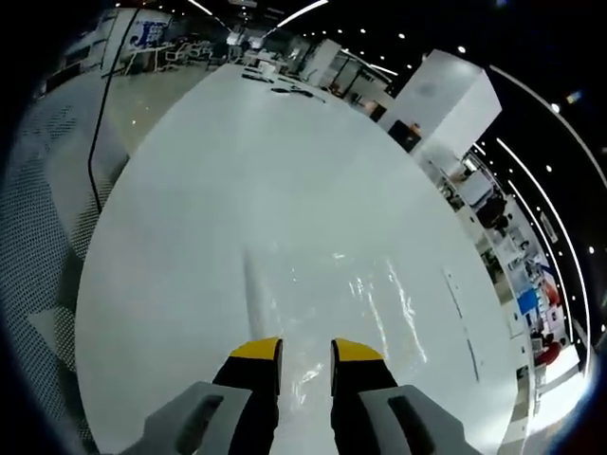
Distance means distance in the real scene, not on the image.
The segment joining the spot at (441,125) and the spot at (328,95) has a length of 174.6cm.
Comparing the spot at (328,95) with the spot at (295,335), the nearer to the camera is the spot at (295,335).
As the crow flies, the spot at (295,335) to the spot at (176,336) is 10.1cm.
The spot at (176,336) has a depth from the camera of 11.9cm.
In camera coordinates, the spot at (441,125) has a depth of 180.1cm.
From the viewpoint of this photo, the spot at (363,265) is 25.7cm away.
